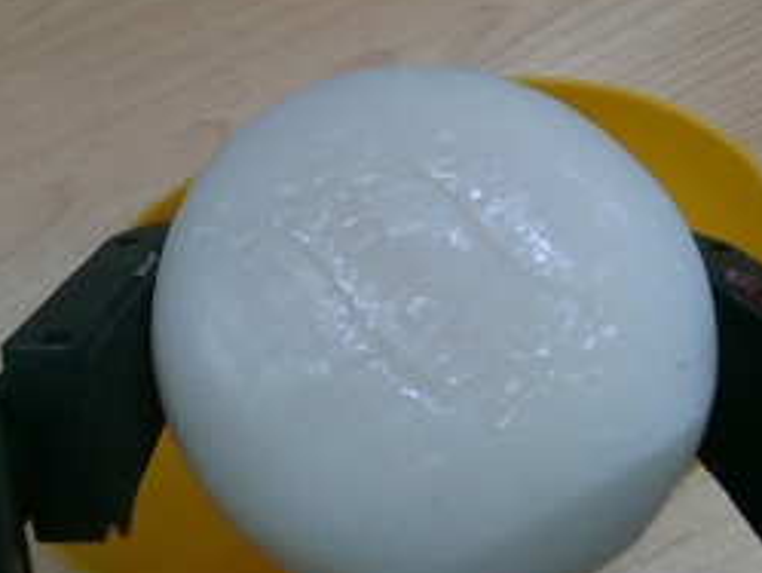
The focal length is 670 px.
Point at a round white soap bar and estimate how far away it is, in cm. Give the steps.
Position in the image: (433, 326)
Edges: (154, 330), (711, 330)
Apparent span = 711 - 154 = 557 px
Actual span: about 6.2 cm
Distance = focal length * actual span / apparent span = 670 * 6.2 / 557 = 7.5 cm
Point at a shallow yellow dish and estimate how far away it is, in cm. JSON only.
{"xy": [182, 556], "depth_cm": 13.4}
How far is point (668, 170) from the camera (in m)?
0.121
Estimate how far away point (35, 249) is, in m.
0.162
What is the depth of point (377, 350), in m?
0.068
